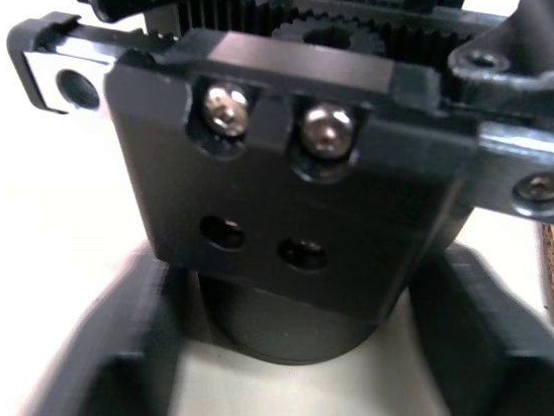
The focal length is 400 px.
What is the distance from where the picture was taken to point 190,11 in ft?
0.20

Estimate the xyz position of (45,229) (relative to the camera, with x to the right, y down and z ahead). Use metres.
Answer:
(-0.062, 0.006, 0.104)

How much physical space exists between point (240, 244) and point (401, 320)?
0.06 m

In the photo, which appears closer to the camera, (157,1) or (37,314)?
(157,1)

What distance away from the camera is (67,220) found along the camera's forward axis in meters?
0.11

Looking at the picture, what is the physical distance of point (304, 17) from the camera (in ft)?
0.20

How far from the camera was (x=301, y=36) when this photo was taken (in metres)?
0.06

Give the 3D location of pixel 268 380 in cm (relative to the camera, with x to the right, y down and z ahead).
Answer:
(-0.2, 3.6, 8.2)

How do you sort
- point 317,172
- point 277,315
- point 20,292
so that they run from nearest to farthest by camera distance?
point 317,172 < point 277,315 < point 20,292

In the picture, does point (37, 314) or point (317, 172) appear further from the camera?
point (37, 314)

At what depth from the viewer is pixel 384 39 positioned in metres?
0.06

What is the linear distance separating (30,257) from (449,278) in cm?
9.6

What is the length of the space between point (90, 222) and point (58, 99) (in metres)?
0.05

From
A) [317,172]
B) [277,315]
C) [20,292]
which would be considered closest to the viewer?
[317,172]

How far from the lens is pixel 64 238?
0.10 metres

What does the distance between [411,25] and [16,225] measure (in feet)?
0.34

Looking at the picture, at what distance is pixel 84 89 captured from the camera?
60mm

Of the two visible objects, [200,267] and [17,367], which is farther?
[17,367]

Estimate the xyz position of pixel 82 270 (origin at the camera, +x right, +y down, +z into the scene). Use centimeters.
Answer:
(-4.8, 1.5, 9.6)

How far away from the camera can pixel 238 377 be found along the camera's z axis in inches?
3.24

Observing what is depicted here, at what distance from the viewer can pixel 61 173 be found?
0.12 m

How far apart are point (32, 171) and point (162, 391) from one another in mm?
89

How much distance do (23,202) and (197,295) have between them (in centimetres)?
6.2
